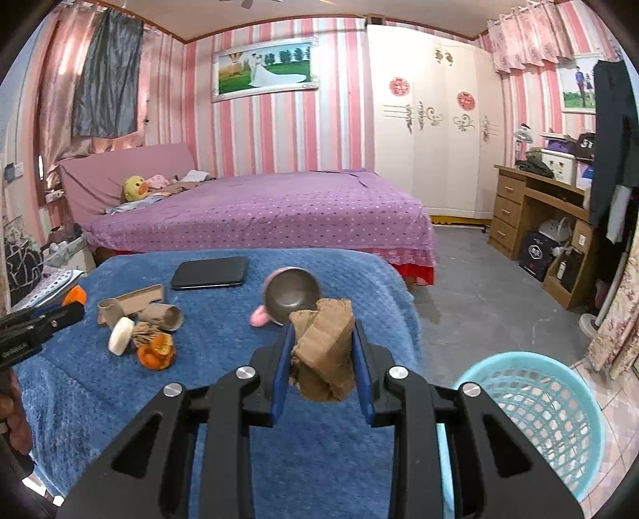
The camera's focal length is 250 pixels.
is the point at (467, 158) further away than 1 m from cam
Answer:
Yes.
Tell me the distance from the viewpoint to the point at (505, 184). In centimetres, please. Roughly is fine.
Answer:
156 cm.
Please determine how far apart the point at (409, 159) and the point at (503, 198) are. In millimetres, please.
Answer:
969 mm.
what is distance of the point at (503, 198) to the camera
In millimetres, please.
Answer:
1608 mm.
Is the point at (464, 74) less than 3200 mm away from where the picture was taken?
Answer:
Yes.
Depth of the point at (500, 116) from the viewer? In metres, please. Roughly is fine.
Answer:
1.79 m.
